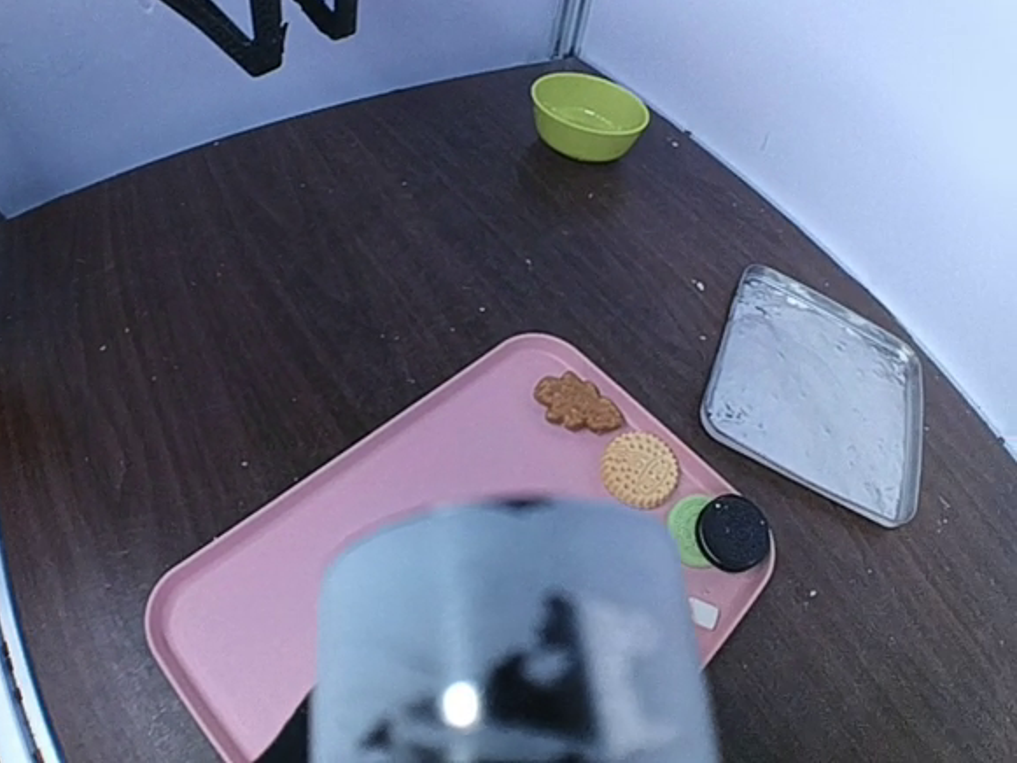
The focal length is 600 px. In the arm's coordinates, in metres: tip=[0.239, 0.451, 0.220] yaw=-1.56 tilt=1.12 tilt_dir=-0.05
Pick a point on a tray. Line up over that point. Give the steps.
Tray: at (816, 391)
Where the gripper would land: (431, 723)
Gap right in the image ≈ 0.284 m
Gap up in the image ≈ 0.206 m
Image right, in the arm's axes = (cos(yaw), sin(yaw)) = (cos(-1.56), sin(-1.56)) = (0.011, -1.000)
Image up, in the arm's axes = (-sin(yaw), cos(yaw)) = (1.000, 0.011)
Move = gap right × image right + gap up × image up = 0.284 × (0.011, -1.000) + 0.206 × (1.000, 0.011) = (0.209, -0.282) m
New position = tip + move = (0.239, 0.451) + (0.209, -0.282) = (0.448, 0.169) m
Distance to move = √(0.209² + (-0.282)²) = 0.351 m
Lined up to begin with (within 0.02 m)? 0.351 ≥ 0.02, so no
